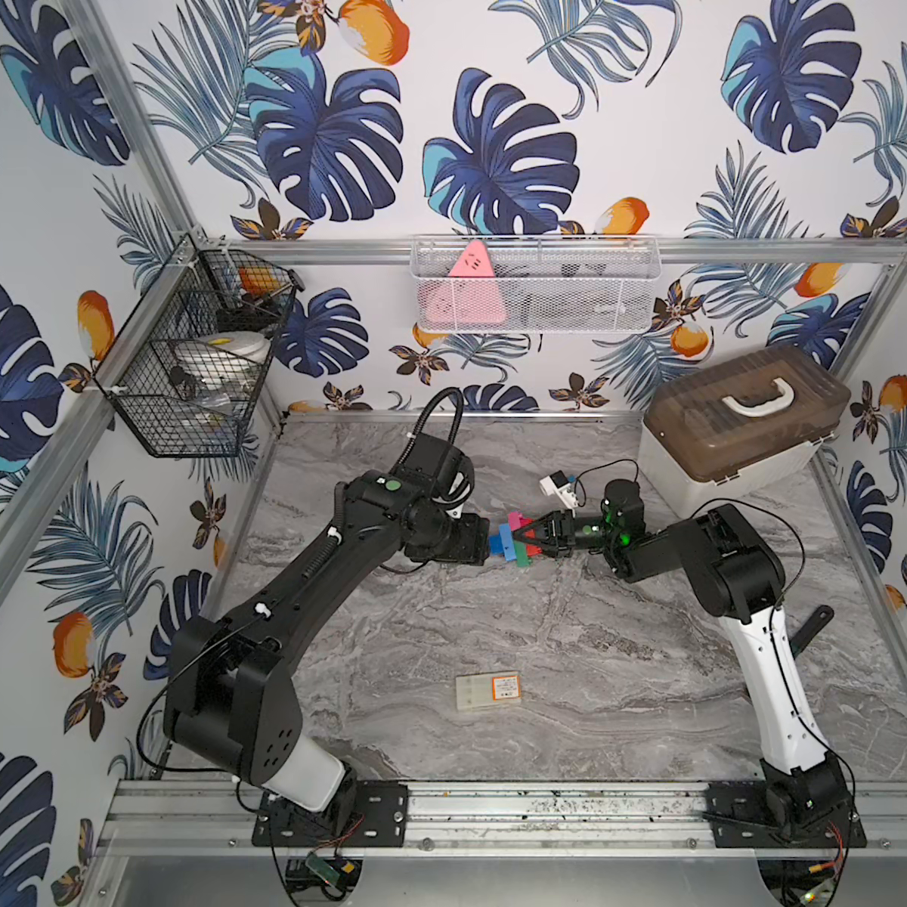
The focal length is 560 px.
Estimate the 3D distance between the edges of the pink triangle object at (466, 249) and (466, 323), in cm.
11.5
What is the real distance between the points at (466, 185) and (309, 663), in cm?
79.6
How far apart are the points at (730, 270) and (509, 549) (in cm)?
62.7
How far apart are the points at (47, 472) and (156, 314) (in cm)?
29.8
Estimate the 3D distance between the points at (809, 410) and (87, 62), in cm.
116.4
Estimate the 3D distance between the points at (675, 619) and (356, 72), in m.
0.942
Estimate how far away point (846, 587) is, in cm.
98.5
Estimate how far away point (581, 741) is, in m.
0.827
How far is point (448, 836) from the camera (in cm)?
74.9
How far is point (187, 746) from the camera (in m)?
0.458
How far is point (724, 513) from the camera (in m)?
0.723
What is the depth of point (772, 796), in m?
0.677
